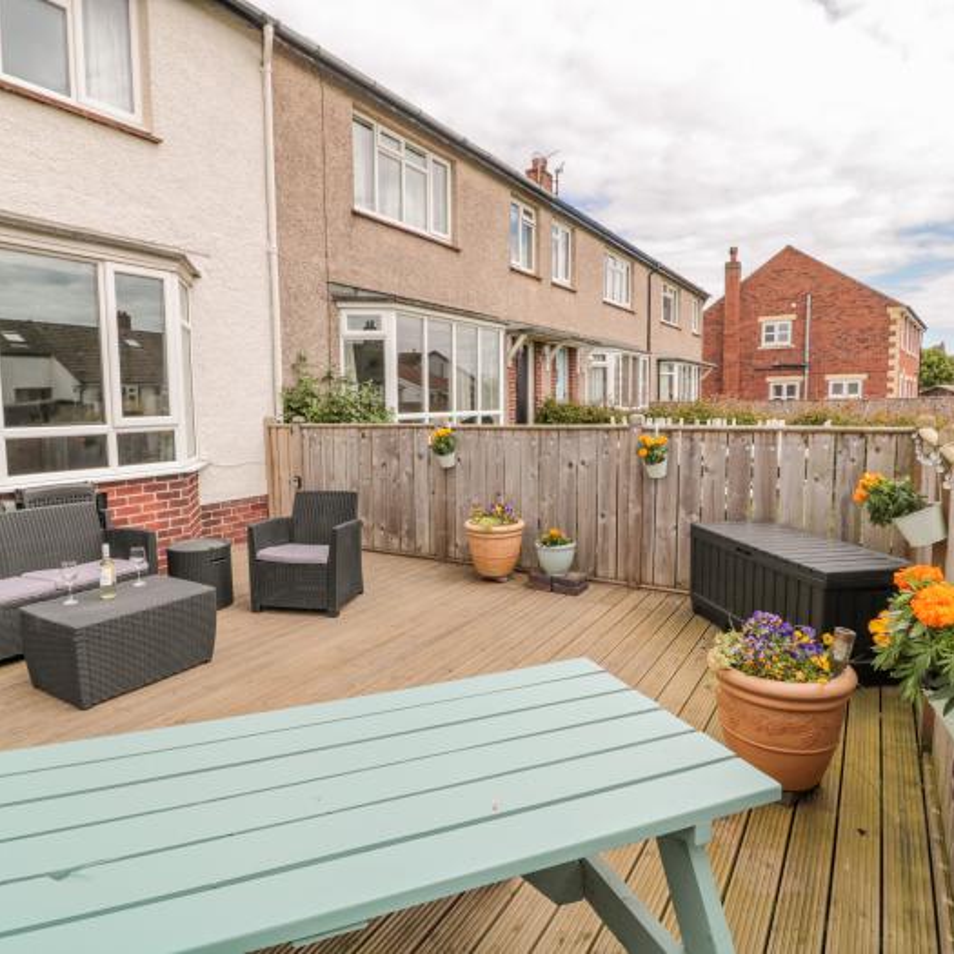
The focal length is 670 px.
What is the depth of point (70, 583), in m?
4.113
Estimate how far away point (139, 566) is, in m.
4.609
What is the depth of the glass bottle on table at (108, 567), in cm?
423.0
